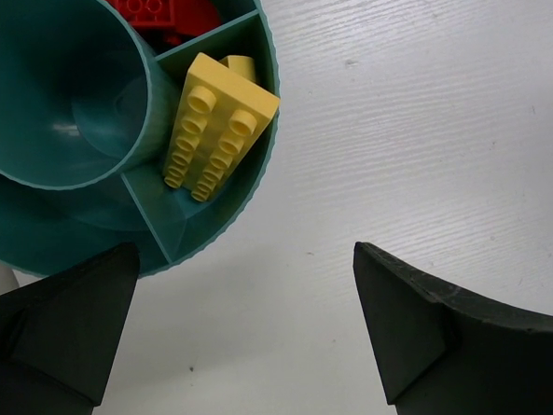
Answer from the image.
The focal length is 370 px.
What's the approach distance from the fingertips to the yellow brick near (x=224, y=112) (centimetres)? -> 3 centimetres.
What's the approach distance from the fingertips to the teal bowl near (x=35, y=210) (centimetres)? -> 4 centimetres.
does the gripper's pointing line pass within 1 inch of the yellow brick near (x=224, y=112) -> No.
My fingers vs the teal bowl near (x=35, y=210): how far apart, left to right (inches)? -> Left: 4 inches.
